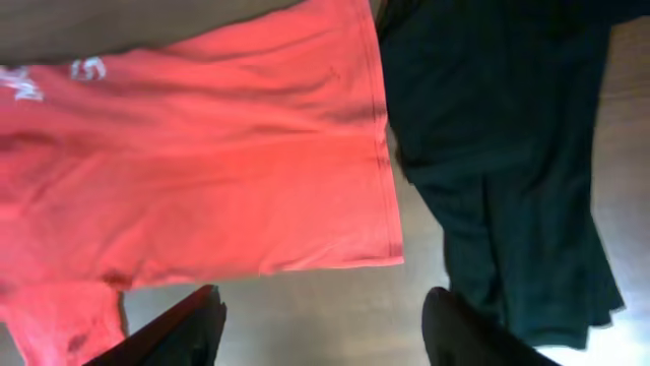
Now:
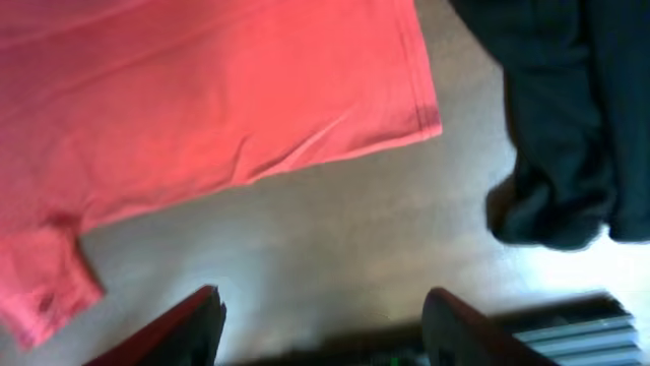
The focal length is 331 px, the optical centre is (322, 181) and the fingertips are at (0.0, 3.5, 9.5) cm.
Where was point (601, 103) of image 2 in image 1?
[496, 261]
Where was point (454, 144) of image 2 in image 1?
[411, 270]
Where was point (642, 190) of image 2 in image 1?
[521, 316]
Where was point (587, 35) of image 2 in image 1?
[488, 221]
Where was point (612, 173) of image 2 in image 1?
[503, 304]
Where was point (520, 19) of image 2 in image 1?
[453, 204]
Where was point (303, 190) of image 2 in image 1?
[306, 285]
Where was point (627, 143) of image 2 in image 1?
[510, 287]
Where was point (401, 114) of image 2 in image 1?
[379, 245]
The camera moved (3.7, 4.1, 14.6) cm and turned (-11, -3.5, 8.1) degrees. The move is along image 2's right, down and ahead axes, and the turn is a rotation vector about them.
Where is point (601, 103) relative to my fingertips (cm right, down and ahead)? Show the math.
Match in image 1: (496, 261)
Lens distortion: small
With the camera's turn undone = (496, 261) rotated by (11, 3.5, -8.1) degrees = (524, 171)
Shift in x = 524 - 601 = -77 px
Pixels from centre = 524 - 322 = 202 px
Depth = (focal length * move right - pixels from centre * move ahead) / shift = (331 * 3.7 - 202 * 14.6) / (-77) = (1224.7 - 2949.2) / (-77) = -1724.5 / (-77) = 22.4 cm
Right of the camera: about 19.2 cm
Down from the camera: about -5.4 cm
Offset = (right, down, depth) - fingertips = (19.2, -5.4, 22.4) - (0.0, 3.5, 9.5) = (19.2, -8.9, 12.9) cm
Is that point where the fingertips would close? no
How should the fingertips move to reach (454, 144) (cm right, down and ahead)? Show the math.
Match in image 1: (411, 270)
Lens distortion: small
With the camera's turn undone = (411, 270) rotated by (11, 3.5, -8.1) degrees = (437, 191)
Shift in y = 191 - 144 = 47 px
Pixels from centre = 191 - 181 = 10 px
Depth = (focal length * move down - pixels from centre * move ahead) / shift = (331 * 4.1 - 10 * 14.6) / 47 = (1357.1 - 146) / 47 = 1211.1 / 47 = 25.8 cm
Right of the camera: about 10.4 cm
Down from the camera: about -2.9 cm
Offset = (right, down, depth) - fingertips = (10.4, -2.9, 25.8) - (0.0, 3.5, 9.5) = (10.4, -6.4, 16.3) cm
Is that point where the fingertips would close? no
